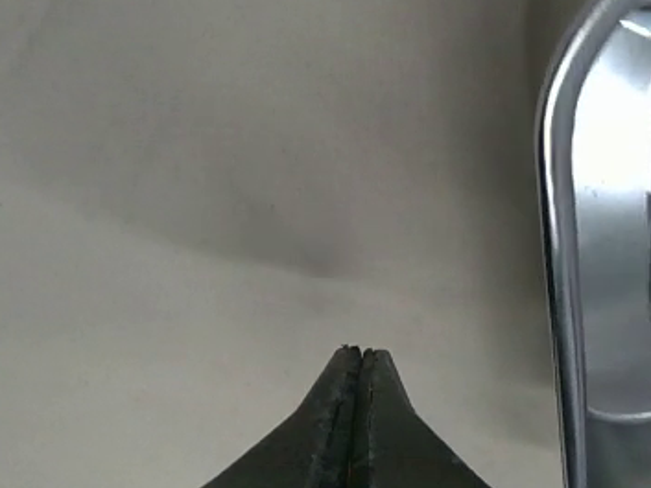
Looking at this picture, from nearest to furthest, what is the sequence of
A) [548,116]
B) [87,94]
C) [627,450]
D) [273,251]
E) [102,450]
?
[548,116] < [87,94] < [273,251] < [627,450] < [102,450]

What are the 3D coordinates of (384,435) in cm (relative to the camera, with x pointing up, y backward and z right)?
(-2.6, -9.6, 0.8)

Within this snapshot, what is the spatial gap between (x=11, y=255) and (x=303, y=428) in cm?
9.7

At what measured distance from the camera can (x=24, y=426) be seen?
0.667 ft

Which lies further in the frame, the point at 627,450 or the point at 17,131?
the point at 627,450

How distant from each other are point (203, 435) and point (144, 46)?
112 millimetres

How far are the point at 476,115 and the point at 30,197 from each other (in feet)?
0.310

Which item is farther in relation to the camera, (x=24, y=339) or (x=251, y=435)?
(x=251, y=435)

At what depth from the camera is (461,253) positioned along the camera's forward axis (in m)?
0.163

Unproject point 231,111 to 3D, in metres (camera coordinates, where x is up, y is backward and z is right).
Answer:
(0.026, -0.143, -0.018)

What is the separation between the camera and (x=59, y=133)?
14.8 cm

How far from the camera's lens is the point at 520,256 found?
0.534 ft

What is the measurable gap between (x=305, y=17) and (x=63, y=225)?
0.234 feet

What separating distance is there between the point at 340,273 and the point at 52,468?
0.111 metres

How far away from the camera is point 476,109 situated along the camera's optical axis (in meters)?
0.141

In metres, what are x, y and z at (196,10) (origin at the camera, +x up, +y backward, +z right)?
(0.042, -0.132, -0.023)

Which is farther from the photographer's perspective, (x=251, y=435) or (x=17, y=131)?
(x=251, y=435)

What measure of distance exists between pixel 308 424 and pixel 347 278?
0.069m

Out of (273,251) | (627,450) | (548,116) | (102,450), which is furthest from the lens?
(102,450)

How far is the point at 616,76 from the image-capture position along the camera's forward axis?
0.135 meters

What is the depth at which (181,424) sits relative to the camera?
0.660ft

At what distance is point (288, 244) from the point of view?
162 millimetres

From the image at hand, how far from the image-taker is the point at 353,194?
0.506 feet
